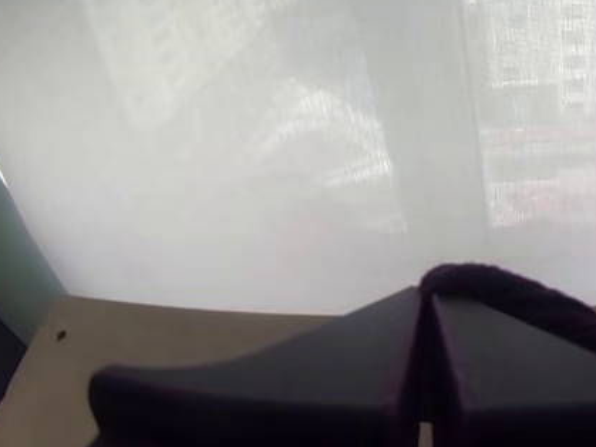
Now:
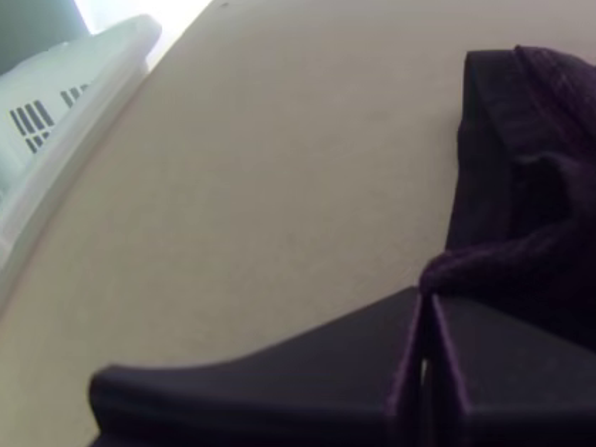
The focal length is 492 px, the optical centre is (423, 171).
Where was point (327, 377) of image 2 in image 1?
on the gripper
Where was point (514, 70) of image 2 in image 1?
out of view
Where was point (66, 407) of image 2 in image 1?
out of view
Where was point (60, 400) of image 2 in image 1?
out of view
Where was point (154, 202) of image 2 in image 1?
out of view
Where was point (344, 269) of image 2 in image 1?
out of view
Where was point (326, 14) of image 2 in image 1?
out of view
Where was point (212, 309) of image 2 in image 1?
out of view
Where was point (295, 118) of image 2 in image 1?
out of view
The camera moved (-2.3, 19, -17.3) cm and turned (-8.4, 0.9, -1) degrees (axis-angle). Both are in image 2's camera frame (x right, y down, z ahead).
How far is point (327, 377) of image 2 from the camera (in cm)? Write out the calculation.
Match in image 1: it moves with the camera, so can't triangulate
Estimated depth: about 5.2 cm
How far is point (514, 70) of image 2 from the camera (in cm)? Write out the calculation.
Match in image 1: out of view, so can't triangulate
Estimated depth: about 19.2 cm
